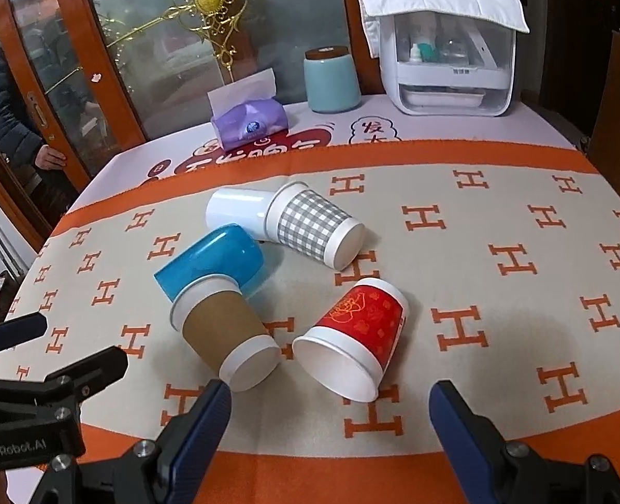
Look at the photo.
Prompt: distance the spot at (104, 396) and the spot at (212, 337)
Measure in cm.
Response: About 18.0 cm.

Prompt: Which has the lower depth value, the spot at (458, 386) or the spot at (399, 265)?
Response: That would be the spot at (458, 386).

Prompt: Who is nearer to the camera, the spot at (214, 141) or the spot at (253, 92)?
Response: It's the spot at (253, 92).

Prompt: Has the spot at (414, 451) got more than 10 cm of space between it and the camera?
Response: Yes

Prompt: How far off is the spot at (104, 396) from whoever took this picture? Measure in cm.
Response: That's 26.8 cm.

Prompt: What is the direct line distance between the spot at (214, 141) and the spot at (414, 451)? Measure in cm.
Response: Just about 66.2 cm.

